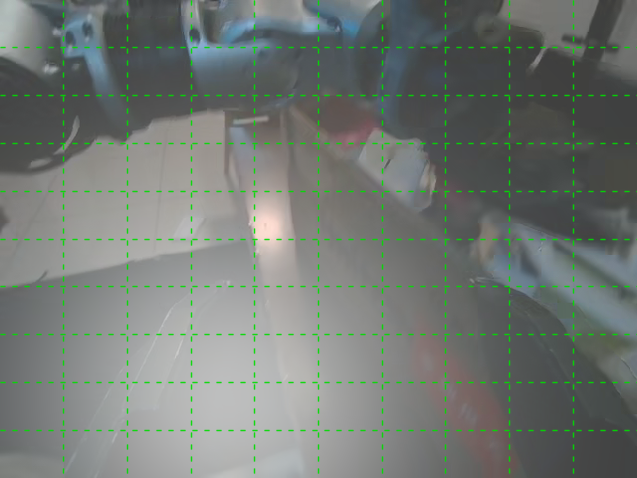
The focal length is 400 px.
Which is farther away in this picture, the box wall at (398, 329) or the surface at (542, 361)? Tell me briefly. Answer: Farther: the box wall at (398, 329)
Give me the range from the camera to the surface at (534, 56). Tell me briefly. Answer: It's roughly 17.9 centimeters from the lens.
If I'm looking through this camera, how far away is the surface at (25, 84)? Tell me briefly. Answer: Around 19.7 centimeters.
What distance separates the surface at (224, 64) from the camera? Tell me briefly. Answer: 21.9 centimeters or so.
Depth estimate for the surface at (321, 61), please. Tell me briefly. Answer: Maybe 22.9 centimeters.
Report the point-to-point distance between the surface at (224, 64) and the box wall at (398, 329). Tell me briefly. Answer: Straight line: 19.3 centimeters.
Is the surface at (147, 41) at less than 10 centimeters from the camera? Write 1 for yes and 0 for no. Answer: 0
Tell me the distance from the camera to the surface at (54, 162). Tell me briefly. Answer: That's 24.4 centimeters.
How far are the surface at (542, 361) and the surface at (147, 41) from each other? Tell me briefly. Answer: Roughly 22.9 centimeters in a straight line.
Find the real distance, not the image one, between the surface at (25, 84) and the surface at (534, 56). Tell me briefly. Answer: 24.3 centimeters or so.
